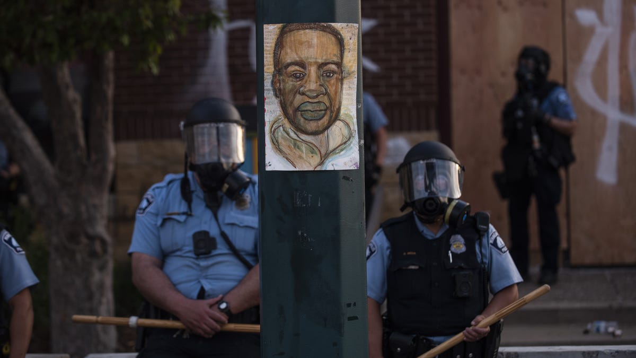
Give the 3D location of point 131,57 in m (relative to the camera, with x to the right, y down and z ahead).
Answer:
(-1.79, -1.17, 15.80)

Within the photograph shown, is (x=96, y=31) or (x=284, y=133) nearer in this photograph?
(x=284, y=133)

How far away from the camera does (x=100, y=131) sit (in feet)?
38.7

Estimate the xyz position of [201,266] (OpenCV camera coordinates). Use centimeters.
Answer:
(-55, 42, 784)

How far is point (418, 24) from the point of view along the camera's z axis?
15422 millimetres

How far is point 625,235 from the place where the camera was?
48.9ft

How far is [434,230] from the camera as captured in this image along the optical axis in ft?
25.3

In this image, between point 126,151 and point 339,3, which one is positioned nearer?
point 339,3

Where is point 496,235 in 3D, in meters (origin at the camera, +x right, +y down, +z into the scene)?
(0.82, 0.26, 7.55)

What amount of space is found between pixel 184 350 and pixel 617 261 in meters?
8.06

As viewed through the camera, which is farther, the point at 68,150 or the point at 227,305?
the point at 68,150

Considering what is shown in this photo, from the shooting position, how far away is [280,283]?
4.82m

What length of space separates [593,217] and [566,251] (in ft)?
1.38

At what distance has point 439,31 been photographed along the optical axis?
15453 mm

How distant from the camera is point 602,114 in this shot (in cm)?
1483

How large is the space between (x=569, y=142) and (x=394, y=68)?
2.65 m

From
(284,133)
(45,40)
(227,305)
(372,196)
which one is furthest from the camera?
(372,196)

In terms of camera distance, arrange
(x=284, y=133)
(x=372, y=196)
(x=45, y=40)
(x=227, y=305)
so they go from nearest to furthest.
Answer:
(x=284, y=133)
(x=227, y=305)
(x=45, y=40)
(x=372, y=196)

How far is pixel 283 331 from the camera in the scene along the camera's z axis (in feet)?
15.9

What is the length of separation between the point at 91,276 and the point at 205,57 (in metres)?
4.52

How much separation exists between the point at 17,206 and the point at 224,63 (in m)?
2.45

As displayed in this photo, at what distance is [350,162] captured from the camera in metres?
4.80

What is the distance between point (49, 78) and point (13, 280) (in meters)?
4.77
